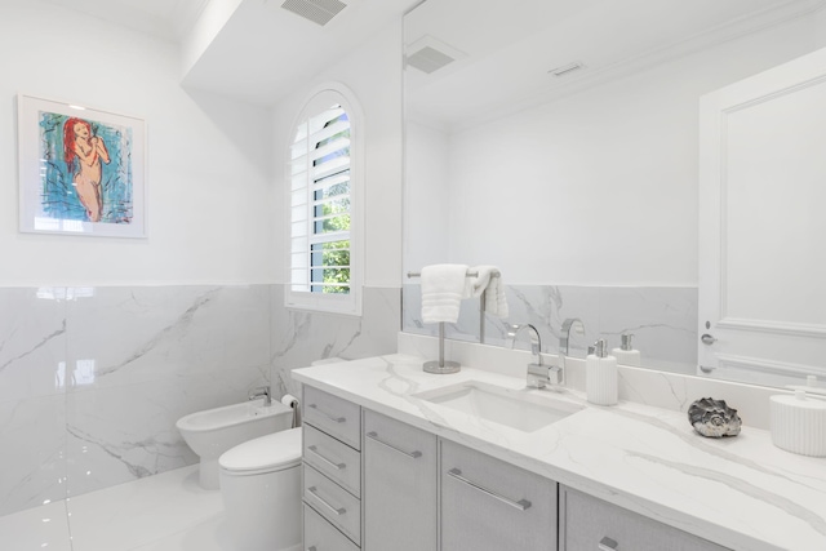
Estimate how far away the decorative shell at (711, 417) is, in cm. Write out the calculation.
Edges: (688, 418), (741, 419)
Actual size ≈ 11.9 cm
Size in the image = sqrt((741 - 688)^2 + (419 - 418)^2) = 53 px
Focal length ≈ 430 px
Distance from the camera = focal length * actual size / size in the image = 430 * 11.9 / 53 = 96.5 cm
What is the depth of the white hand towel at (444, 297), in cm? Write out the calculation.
Edges: (444, 264), (444, 323)
Actual size ≈ 22.1 cm
Size in the image = 323 - 264 = 59 px
Distance from the camera = focal length * actual size / size in the image = 430 * 22.1 / 59 = 161.1 cm
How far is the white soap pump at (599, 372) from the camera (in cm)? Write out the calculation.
Edges: (601, 338), (601, 405)
Actual size ≈ 19.0 cm
Size in the image = 405 - 338 = 67 px
Distance from the camera = focal length * actual size / size in the image = 430 * 19.0 / 67 = 121.9 cm
